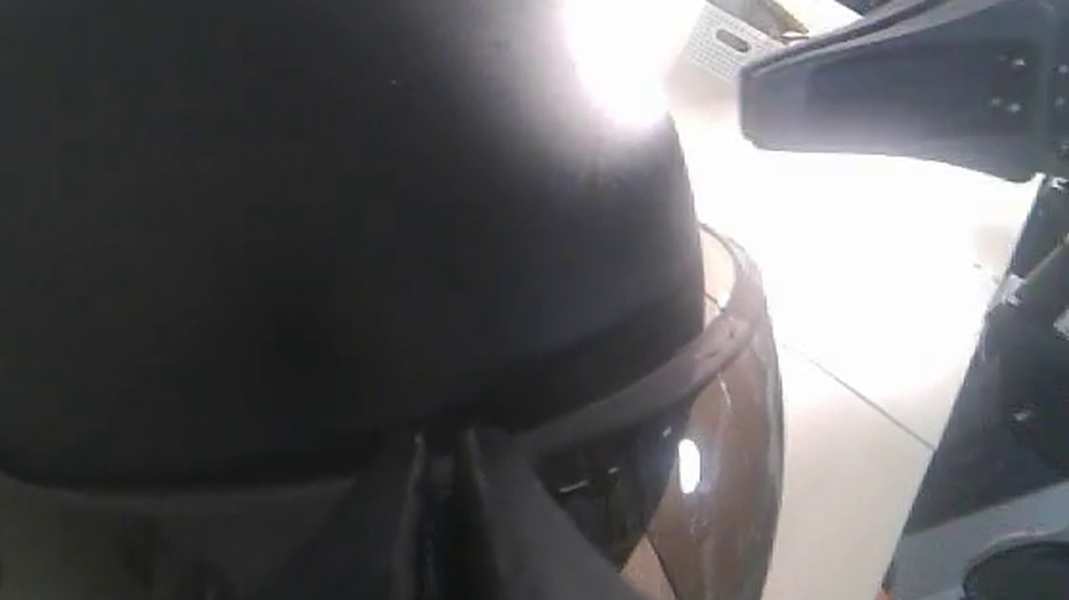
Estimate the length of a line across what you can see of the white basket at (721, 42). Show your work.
Physical size ≈ 7.4 cm
Edges: (719, 74), (744, 23)
Apparent size = √((744 − 719)² + (74 − 23)²) = 57 px
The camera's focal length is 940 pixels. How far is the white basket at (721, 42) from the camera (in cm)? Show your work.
Depth = focal length × physical size ÷ apparent size = 940 × 7.4 ÷ 57 = 122.0 cm
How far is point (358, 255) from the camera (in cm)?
13.8
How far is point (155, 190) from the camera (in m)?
0.138
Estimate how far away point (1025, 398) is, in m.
1.275
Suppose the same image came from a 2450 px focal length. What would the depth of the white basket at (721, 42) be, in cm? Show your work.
Depth = focal length × physical size ÷ apparent size = 2450 × 7.4 ÷ 57 = 318.1 cm
